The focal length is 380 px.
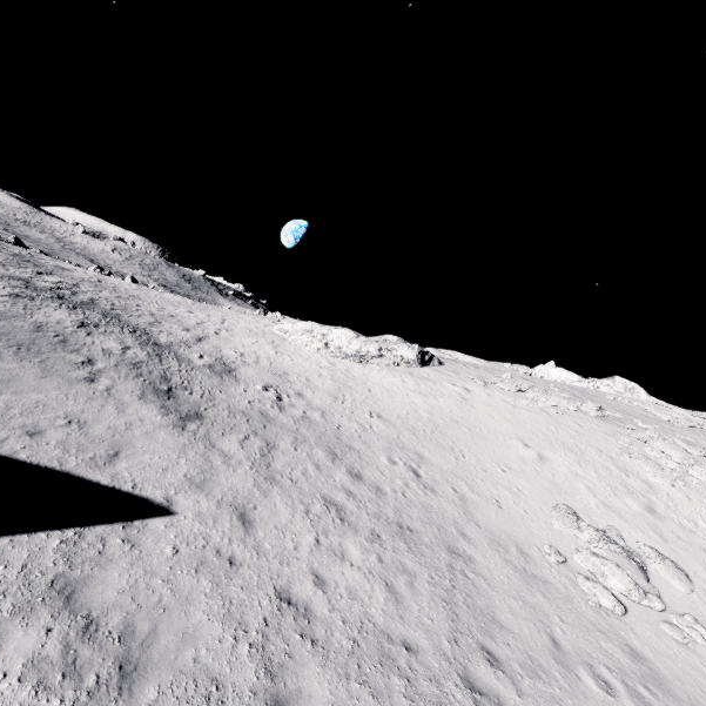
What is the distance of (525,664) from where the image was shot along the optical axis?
856 centimetres

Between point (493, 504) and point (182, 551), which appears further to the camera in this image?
point (493, 504)

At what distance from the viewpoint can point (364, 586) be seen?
9173 millimetres

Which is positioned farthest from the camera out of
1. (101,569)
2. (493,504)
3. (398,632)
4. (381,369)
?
(381,369)

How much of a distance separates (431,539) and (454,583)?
163cm

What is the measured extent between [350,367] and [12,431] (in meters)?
21.8

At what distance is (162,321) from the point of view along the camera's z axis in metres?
26.4

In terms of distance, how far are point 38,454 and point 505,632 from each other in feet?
39.9

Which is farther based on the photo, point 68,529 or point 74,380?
point 74,380

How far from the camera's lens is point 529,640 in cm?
927

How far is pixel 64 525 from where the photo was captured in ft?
24.6

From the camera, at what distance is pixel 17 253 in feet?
116

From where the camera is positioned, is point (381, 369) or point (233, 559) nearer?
point (233, 559)

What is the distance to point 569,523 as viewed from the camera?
584 inches

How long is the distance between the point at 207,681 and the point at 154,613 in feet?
4.91

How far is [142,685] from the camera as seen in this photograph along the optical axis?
216 inches

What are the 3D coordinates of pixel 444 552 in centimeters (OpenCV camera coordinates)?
(276, 607, 1153)

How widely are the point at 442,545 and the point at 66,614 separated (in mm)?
9581

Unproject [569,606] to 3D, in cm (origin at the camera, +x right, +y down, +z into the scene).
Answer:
(613, 723, 1092)

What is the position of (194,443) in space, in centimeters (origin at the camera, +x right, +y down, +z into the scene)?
(-523, 299, 1226)

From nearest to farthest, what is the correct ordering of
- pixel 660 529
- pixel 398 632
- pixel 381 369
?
pixel 398 632, pixel 660 529, pixel 381 369

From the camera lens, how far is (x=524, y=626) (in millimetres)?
9667

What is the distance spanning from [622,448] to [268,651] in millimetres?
23228
